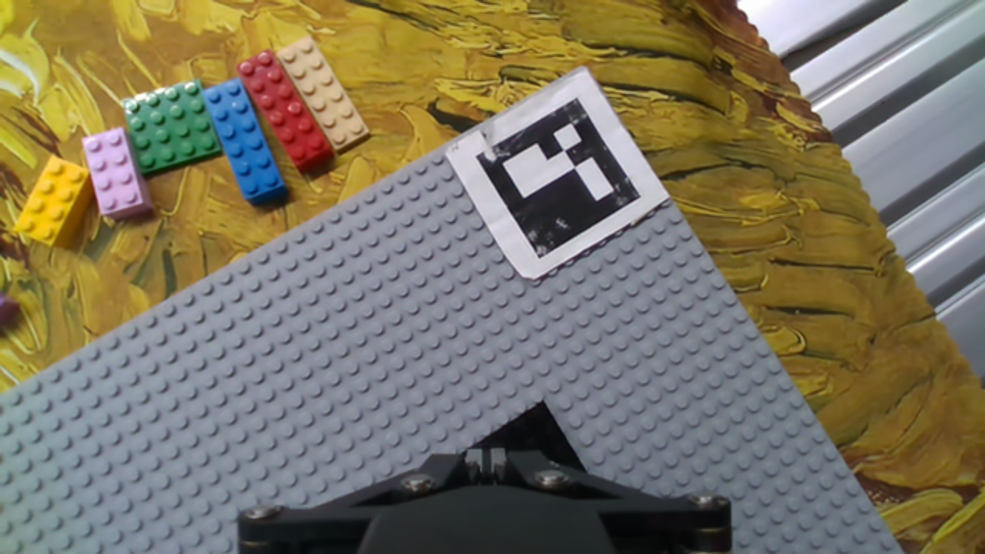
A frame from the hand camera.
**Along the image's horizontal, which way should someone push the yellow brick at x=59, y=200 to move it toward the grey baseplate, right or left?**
Right

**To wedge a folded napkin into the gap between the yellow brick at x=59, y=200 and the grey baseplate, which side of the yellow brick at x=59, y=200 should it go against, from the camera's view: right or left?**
Right

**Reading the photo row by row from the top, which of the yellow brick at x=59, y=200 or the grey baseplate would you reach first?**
The yellow brick

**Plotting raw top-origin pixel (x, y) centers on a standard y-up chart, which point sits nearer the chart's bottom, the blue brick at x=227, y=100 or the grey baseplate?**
The blue brick

